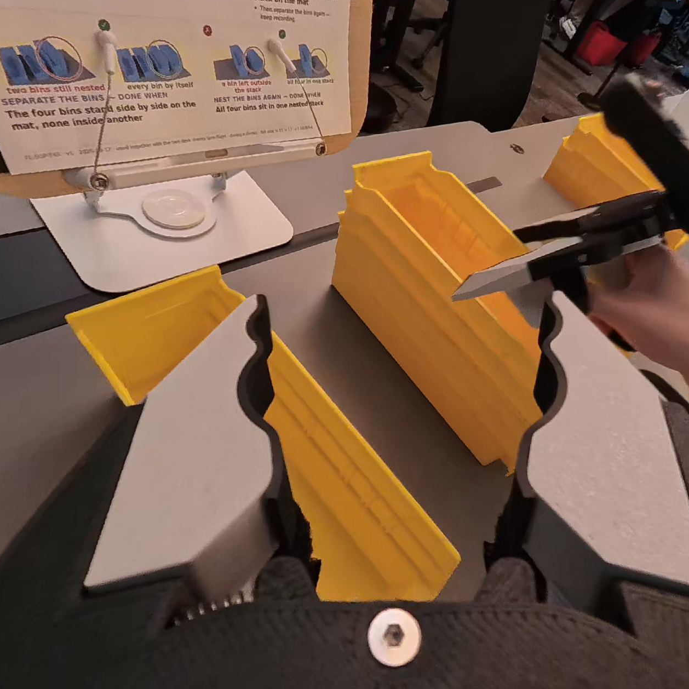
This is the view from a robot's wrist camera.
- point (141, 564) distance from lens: 0.068 metres
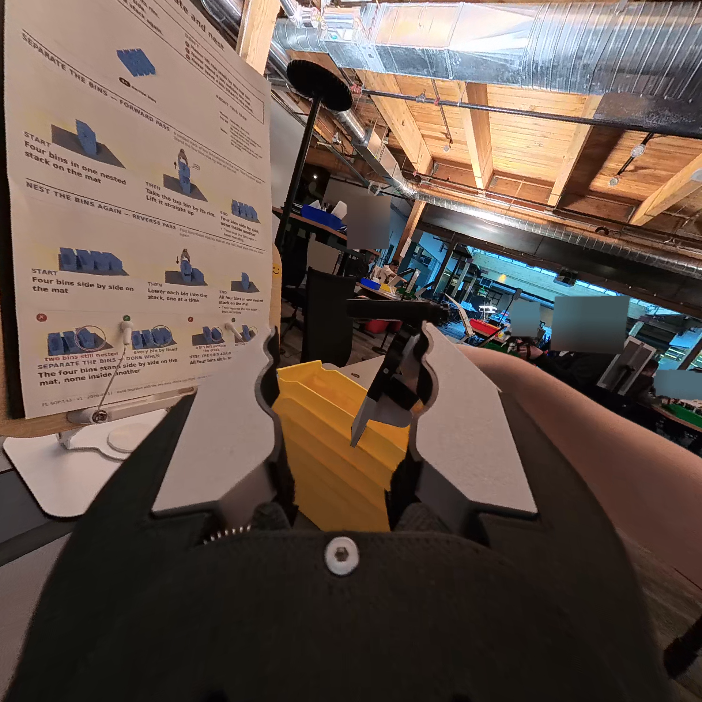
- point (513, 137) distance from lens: 4.309 metres
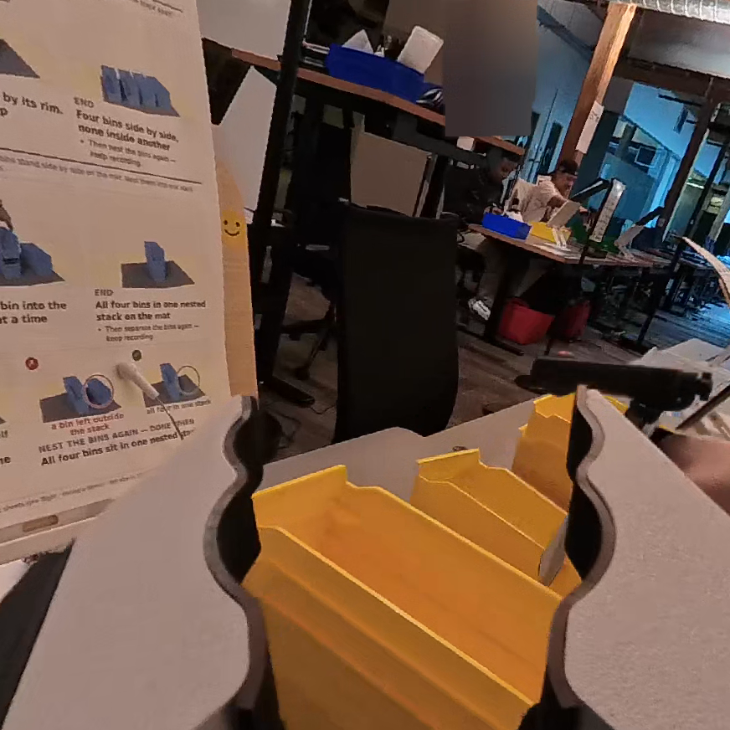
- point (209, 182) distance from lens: 0.472 metres
